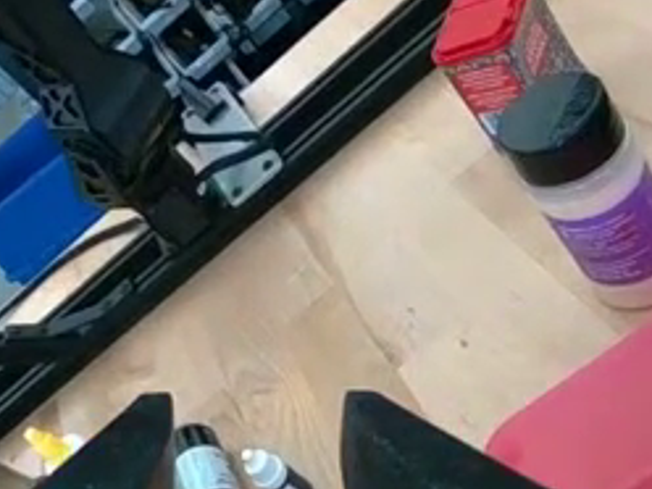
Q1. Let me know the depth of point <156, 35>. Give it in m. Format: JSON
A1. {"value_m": 2.161}

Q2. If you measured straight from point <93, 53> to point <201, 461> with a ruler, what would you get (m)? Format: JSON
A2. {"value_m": 0.269}

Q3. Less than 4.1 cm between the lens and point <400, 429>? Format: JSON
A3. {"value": false}

